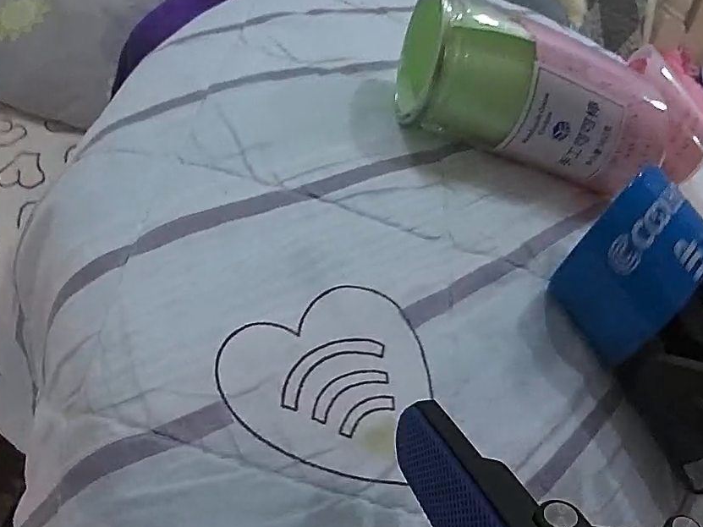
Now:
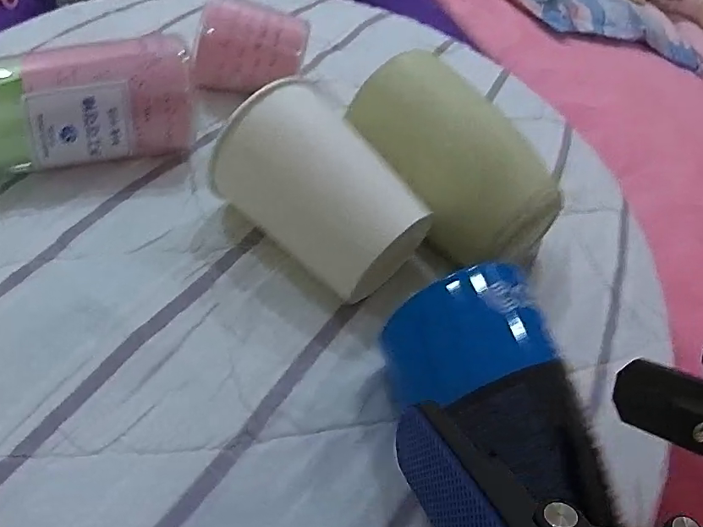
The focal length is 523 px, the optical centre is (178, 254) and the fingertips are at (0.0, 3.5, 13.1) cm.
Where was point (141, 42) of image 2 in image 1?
[626, 71]
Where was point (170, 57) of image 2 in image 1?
[649, 101]
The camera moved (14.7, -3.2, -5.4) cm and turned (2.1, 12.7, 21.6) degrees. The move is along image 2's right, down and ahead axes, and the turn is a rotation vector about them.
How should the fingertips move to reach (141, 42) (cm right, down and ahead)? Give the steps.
In image 1: (626, 71)
Lens distortion: too large to triangulate
Estimated depth ≈ 26.5 cm
Right of the camera ≈ -2.0 cm
Down from the camera ≈ -11.4 cm
From the fingertips = (right, down, depth) − fingertips = (-2.0, -11.4, 26.5) − (0.0, 3.5, 13.1) = (-2.0, -14.9, 13.4) cm
If I closed now, would that point be between the fingertips? no
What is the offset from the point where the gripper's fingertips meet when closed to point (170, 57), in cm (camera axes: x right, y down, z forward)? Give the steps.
In image 1: (649, 101)
Lens distortion: too large to triangulate
Estimated depth ≈ 25.8 cm
Right of the camera ≈ -0.4 cm
Down from the camera ≈ -10.2 cm
From the fingertips = (right, down, depth) − fingertips = (-0.4, -10.2, 25.8) − (0.0, 3.5, 13.1) = (-0.4, -13.7, 12.7) cm
If I closed now, would that point be between the fingertips? no
